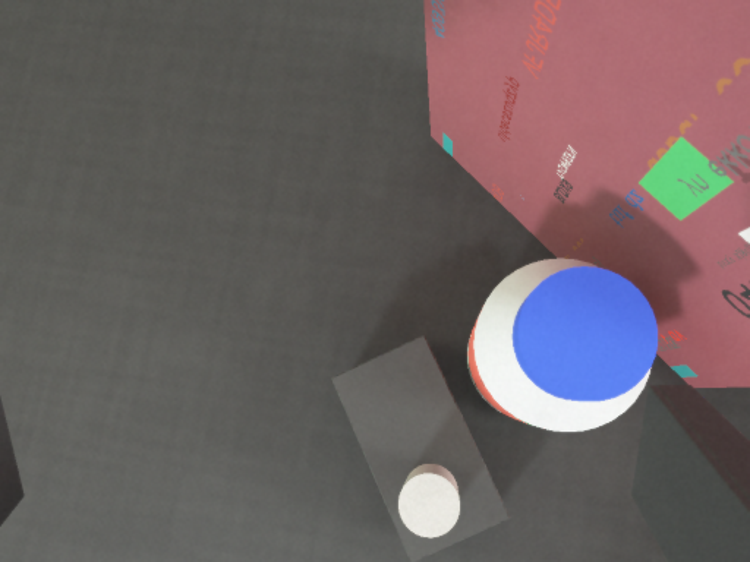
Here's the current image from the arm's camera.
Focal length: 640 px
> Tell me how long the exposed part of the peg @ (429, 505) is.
1 inch
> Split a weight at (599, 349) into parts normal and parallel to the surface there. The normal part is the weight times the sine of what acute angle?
90 deg
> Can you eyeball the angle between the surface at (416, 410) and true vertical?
90 deg
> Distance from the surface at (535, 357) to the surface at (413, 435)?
3 inches
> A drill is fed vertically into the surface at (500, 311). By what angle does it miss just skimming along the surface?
28 deg
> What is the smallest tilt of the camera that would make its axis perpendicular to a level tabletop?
12 deg
